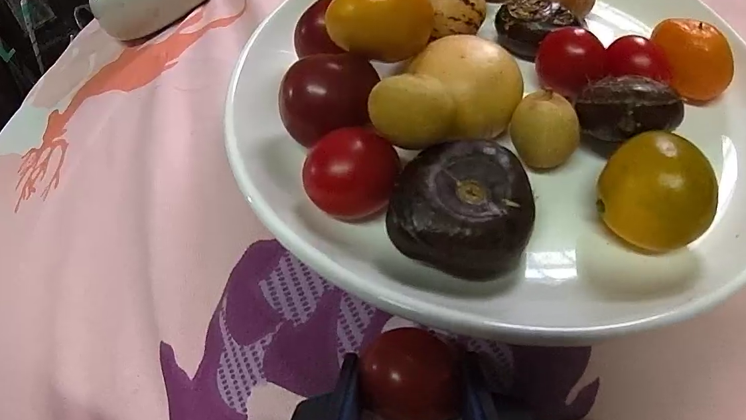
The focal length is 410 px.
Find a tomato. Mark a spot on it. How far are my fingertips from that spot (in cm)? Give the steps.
Where the fingertips would meet: pixel (416, 375), depth ~ 12.9 cm
Tomato: pixel (350, 171), depth ~ 12.4 cm
Forward = object depth - fingertip depth = 12.4 - 12.9 = -0.5 cm
Right of the fingertips ~ -2.1 cm
Down from the fingertips ~ -6.5 cm
Total distance = sqrt(forward**2 + right**2 + down**2) = sqrt((-0.5)**2 + (-2.1)**2 + (-6.5)**2) = 6.8 cm
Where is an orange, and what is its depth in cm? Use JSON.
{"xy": [696, 48], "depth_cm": 13.2}
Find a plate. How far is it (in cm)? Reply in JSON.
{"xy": [578, 288], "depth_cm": 12.4}
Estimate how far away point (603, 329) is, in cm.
9.3
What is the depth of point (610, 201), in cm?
11.8
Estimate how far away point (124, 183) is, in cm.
18.1
